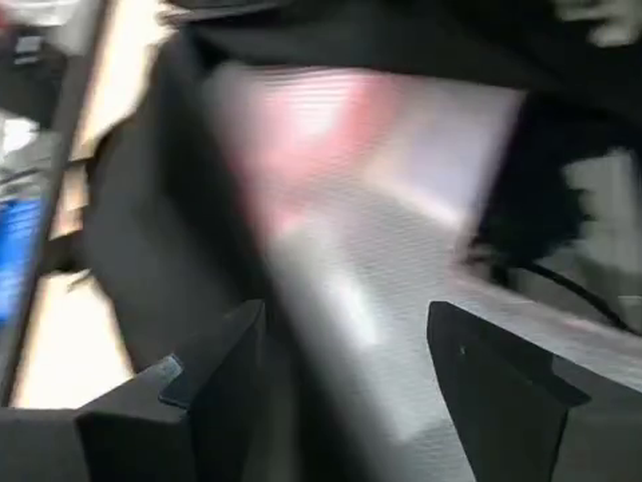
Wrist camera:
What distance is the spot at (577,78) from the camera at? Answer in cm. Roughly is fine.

17 cm

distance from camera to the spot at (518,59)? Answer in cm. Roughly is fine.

18 cm

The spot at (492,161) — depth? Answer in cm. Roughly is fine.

18 cm

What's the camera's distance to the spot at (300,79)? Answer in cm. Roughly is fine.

26 cm

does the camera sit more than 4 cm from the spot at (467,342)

Yes

